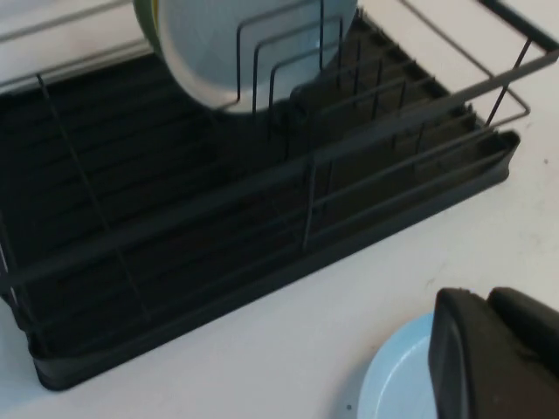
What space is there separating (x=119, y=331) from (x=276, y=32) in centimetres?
26.7

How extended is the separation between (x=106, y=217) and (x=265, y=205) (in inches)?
5.25

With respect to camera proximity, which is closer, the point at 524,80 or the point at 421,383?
the point at 421,383

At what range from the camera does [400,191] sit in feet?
1.486

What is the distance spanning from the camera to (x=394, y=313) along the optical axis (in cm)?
39.7

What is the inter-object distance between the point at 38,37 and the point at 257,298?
0.411m

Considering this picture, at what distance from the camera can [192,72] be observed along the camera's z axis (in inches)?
17.16

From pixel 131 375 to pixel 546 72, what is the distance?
50.3cm

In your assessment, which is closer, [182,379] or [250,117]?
[182,379]

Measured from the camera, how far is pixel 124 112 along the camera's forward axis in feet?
1.736

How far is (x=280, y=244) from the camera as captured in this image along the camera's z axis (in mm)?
418

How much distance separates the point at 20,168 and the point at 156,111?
0.445 feet

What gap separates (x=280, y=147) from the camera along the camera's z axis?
1.615 ft

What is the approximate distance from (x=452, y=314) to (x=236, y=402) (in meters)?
0.294

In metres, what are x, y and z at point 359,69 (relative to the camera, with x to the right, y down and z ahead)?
(0.090, -0.156, 0.562)

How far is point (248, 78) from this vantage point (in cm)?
45.9

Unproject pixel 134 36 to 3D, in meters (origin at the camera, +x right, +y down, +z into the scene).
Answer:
(-0.154, -0.201, 0.592)

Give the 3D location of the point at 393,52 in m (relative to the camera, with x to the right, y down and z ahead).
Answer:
(0.129, -0.178, 0.577)

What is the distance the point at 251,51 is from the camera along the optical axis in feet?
1.454

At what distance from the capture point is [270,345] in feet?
1.278
